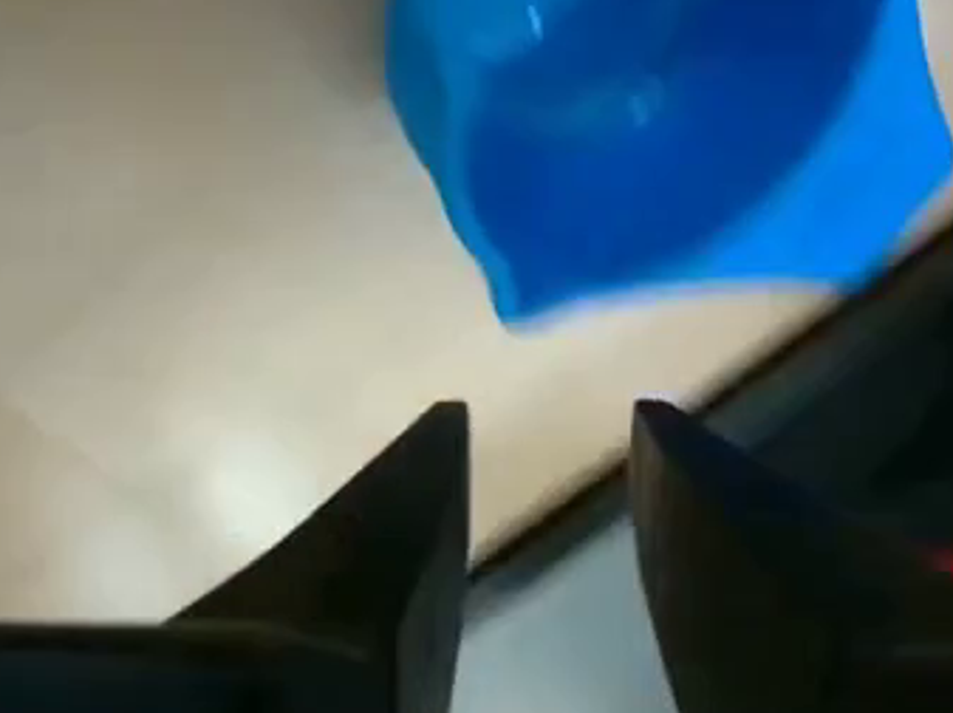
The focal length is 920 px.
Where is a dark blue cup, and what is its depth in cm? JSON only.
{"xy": [663, 41], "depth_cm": 13.4}
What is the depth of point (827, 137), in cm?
12.5
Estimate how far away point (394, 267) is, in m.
0.154
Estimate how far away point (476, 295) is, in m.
0.169
